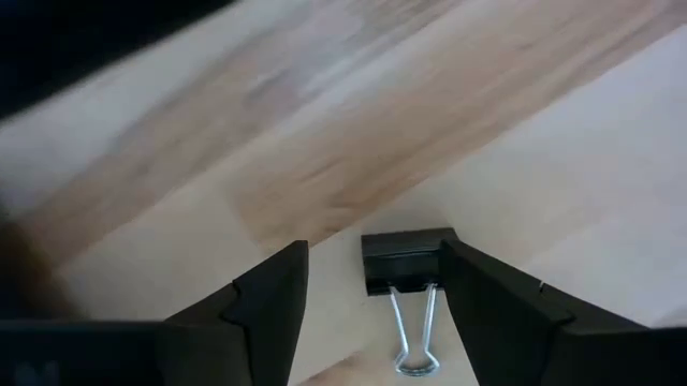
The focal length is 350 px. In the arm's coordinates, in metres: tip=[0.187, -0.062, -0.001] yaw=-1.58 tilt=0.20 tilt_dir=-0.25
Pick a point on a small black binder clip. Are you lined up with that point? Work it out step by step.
Small black binder clip: pixel (408, 267)
Spot straight below the gripper: (377, 256)
Error right in the image ≈ 0.010 m
Error up in the image ≈ -0.003 m
Image right, in the arm's axes = (cos(yaw), sin(yaw)) = (cos(-1.58), sin(-1.58)) = (-0.009, -1.000)
Image up, in the arm's axes = (-sin(yaw), cos(yaw)) = (1.000, -0.009)
Move = error right · image right + error up · image up = 0.010 · (-0.009, -1.000) + (-0.003) · (1.000, -0.009) = (-0.003, -0.010) m
Goal = tip + move = (0.187, -0.062) + (-0.003, -0.010) = (0.184, -0.072) m
Distance to move = √((-0.003)² + (-0.010)²) = 0.010 m
Lined up (within 0.02 m)? 0.010 < 0.02, so yes
